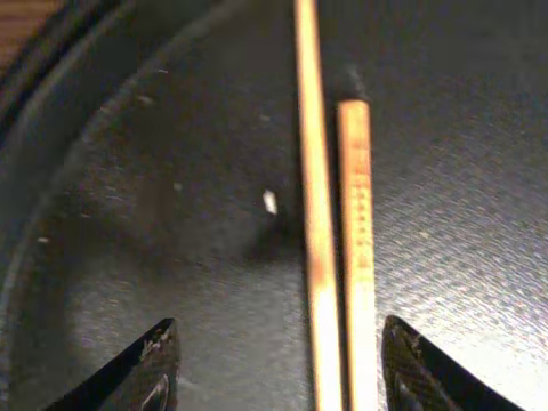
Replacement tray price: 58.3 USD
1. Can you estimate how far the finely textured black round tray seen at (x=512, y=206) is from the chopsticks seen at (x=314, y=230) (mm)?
distance from the chopsticks seen at (x=314, y=230) to the finely textured black round tray seen at (x=512, y=206) is roughly 67 mm
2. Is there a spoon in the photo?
No, there isn't.
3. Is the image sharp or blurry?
Somewhat blurry
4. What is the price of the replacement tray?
The replacement tray costs 58.3 USD.
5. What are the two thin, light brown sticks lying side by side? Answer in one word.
Chopsticks
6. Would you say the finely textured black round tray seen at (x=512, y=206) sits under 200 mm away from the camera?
Yes.
